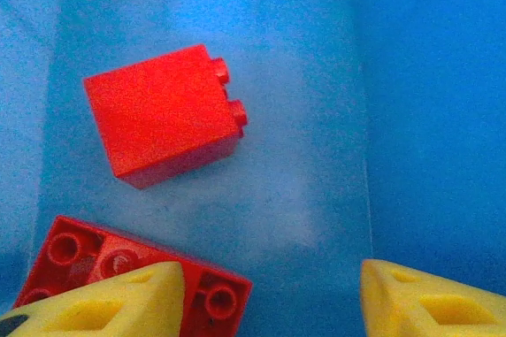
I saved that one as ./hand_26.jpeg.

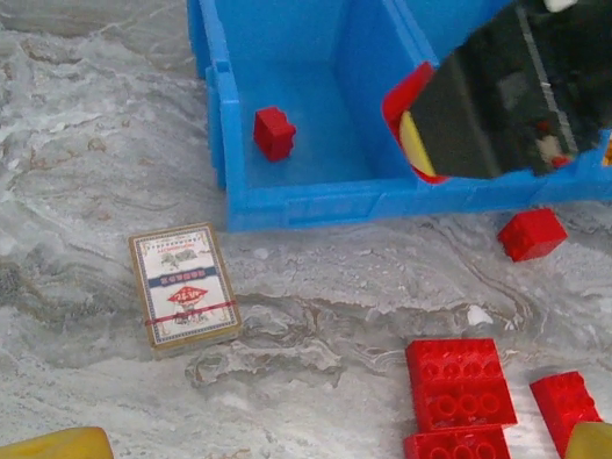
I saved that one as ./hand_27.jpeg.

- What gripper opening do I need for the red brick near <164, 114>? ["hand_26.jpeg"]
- Somewhere near 39 millimetres.
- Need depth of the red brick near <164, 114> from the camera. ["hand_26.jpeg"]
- That's 105 millimetres.
